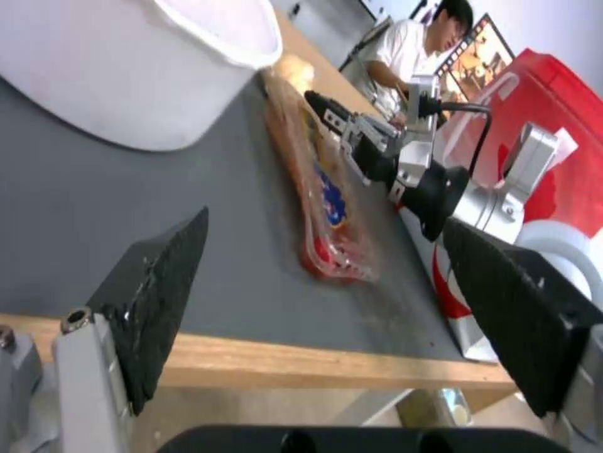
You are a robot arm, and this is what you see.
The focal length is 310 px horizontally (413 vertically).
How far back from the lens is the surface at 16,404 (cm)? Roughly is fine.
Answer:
Depth: 7 centimetres.
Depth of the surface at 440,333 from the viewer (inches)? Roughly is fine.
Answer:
About 17 inches from the camera.
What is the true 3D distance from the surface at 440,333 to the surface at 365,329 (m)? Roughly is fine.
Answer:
They're about 0.17 metres apart.
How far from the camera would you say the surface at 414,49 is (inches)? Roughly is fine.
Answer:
The surface at 414,49 sits about 87 inches away.
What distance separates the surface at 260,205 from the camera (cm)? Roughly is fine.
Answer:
About 29 centimetres from the camera.
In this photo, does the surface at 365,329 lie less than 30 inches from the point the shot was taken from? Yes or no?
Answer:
Yes.
